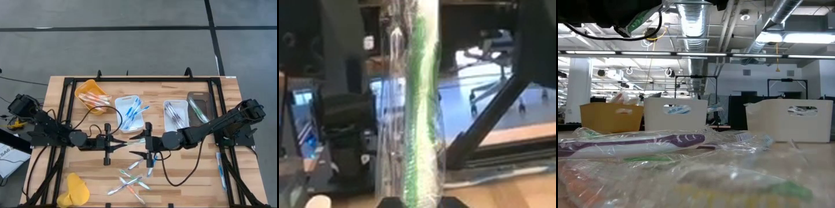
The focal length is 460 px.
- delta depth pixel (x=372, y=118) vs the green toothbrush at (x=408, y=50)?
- Pixel (x=372, y=118) is more remote from the camera than the green toothbrush at (x=408, y=50) by 19.9 inches.
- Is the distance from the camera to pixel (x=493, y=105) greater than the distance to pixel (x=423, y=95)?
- yes
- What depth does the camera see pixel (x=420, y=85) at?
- Looking through the camera, pixel (x=420, y=85) is about 4.2 inches away.
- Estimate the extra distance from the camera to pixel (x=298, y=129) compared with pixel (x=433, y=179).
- The range offset of pixel (x=298, y=129) beyond pixel (x=433, y=179) is 77.4 inches.
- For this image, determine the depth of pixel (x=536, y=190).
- Pixel (x=536, y=190) lies at roughly 22.6 inches from the camera.
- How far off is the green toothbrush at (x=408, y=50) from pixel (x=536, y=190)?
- The estimated distance from the green toothbrush at (x=408, y=50) to pixel (x=536, y=190) is 19.8 inches.
